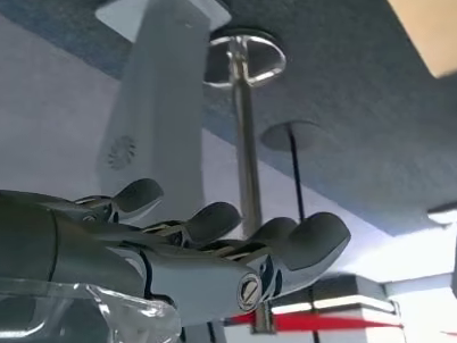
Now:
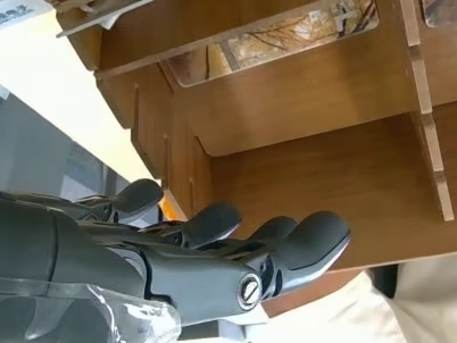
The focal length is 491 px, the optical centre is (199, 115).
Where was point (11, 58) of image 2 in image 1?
out of view
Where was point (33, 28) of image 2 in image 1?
out of view
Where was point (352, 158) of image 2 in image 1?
out of view
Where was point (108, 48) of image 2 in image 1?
out of view
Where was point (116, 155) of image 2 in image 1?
out of view
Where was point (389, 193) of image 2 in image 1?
out of view
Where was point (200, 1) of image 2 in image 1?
out of view
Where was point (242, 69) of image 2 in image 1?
out of view
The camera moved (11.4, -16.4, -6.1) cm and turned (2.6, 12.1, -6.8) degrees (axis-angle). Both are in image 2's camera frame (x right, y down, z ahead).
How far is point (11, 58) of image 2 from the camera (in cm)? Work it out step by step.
Same point in image 1: out of view, so can't triangulate
Depth ~ 29.8 cm
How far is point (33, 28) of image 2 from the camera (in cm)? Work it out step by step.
Same point in image 1: out of view, so can't triangulate
Depth ~ 27.8 cm
